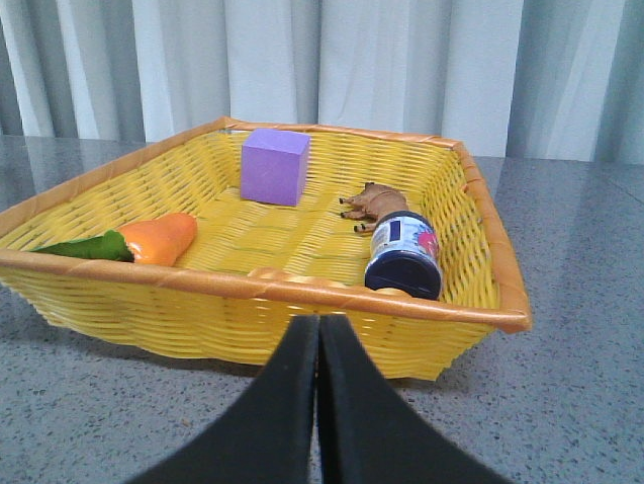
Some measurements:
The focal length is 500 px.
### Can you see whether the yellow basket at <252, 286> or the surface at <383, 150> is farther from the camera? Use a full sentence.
Comparing the yellow basket at <252, 286> with the surface at <383, 150>, the object at greater depth is the surface at <383, 150>.

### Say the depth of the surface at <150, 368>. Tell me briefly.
The depth of the surface at <150, 368> is 28 cm.

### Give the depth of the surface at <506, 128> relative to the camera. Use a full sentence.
The estimated depth of the surface at <506, 128> from the camera is 71 cm.

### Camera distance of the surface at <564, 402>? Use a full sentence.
The camera is separated from the surface at <564, 402> by 27 cm.

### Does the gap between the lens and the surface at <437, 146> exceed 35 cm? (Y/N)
Y

